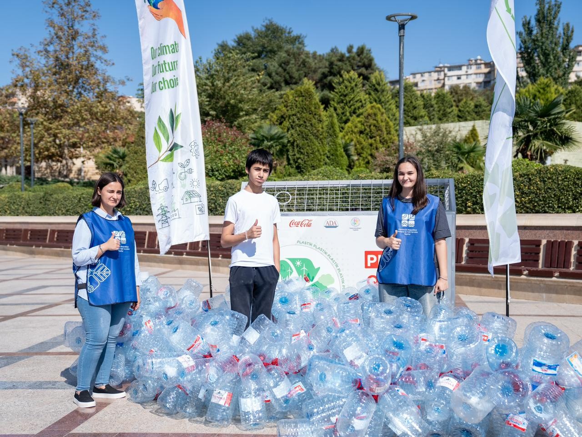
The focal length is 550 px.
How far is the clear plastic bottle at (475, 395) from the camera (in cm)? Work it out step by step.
Edges: (476, 368), (476, 424)
True size ≈ 33.2 cm
Size in pixels = 424 − 368 = 56 px
Depth = focal length × true size / size in pixels = 550 × 33.2 / 56 = 326.1 cm
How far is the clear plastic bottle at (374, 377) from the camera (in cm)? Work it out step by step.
Edges: (376, 354), (376, 394)
True size ≈ 24.9 cm
Size in pixels = 394 − 354 = 40 px
Depth = focal length × true size / size in pixels = 550 × 24.9 / 40 = 342.4 cm
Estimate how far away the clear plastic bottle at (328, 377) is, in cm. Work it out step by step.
Edges: (305, 376), (358, 376)
True size ≈ 33.6 cm
Size in pixels = 358 − 305 = 53 px
Depth = focal length × true size / size in pixels = 550 × 33.6 / 53 = 348.7 cm
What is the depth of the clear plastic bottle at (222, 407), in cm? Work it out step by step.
Edges: (230, 382), (220, 426)
True size ≈ 31.3 cm
Size in pixels = √((230 − 220)² + (426 − 382)²) = 45 px
Depth = focal length × true size / size in pixels = 550 × 31.3 / 45 = 382.6 cm
